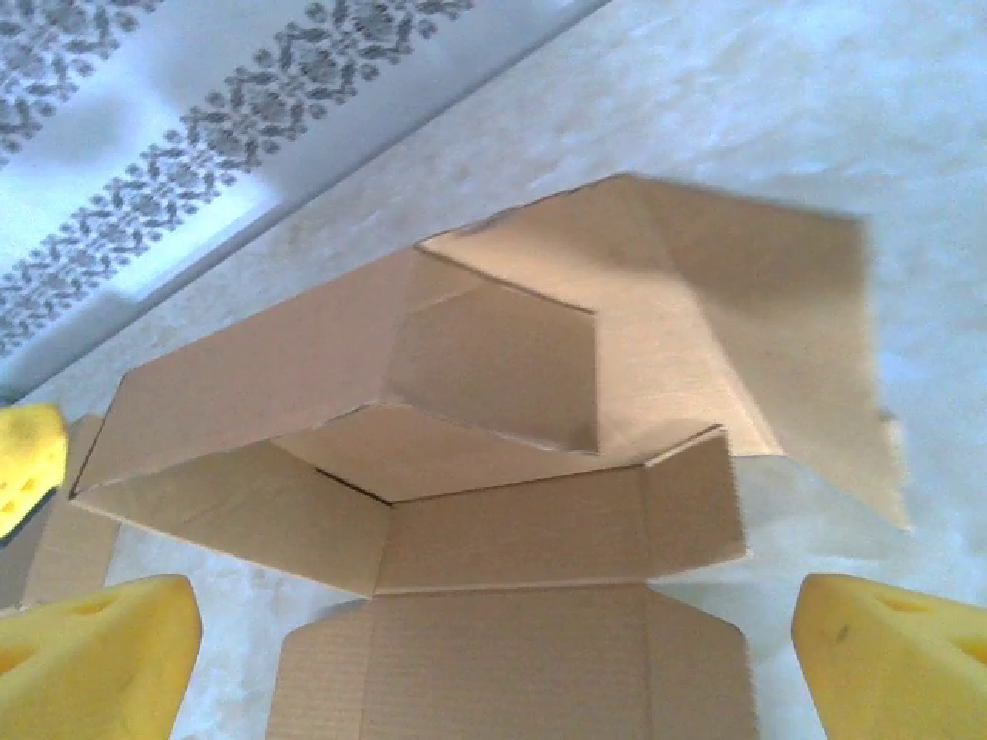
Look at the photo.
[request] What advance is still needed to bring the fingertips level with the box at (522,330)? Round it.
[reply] Close to 0.08 meters.
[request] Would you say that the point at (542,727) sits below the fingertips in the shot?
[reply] Yes.
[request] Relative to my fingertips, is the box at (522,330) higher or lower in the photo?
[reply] The box at (522,330) is higher in the photo.
